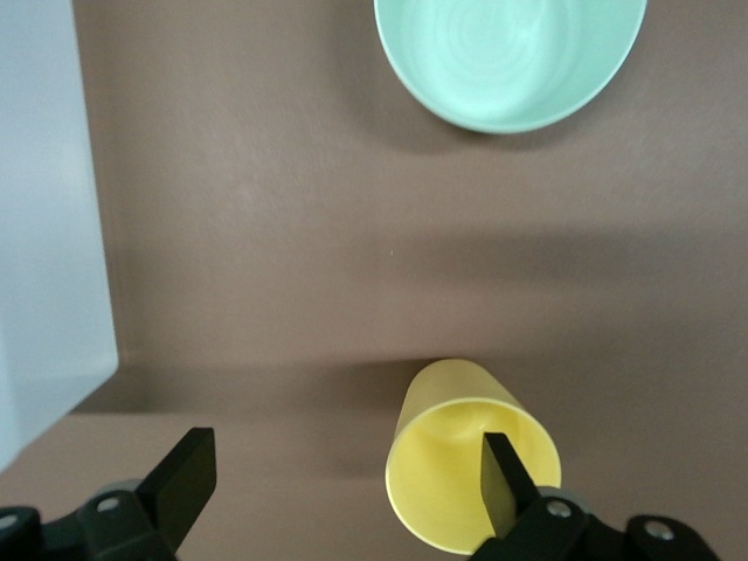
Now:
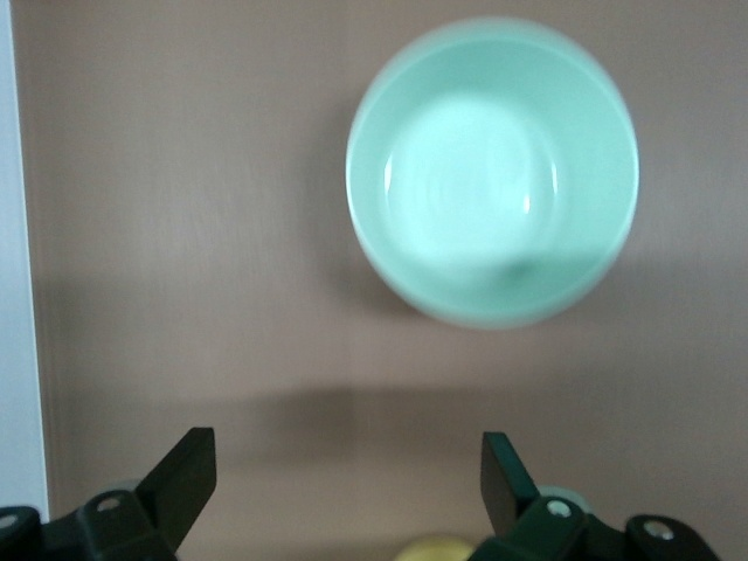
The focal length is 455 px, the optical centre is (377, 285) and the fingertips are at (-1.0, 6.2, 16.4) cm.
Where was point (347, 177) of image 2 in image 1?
[375, 6]
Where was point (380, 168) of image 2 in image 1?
[404, 4]
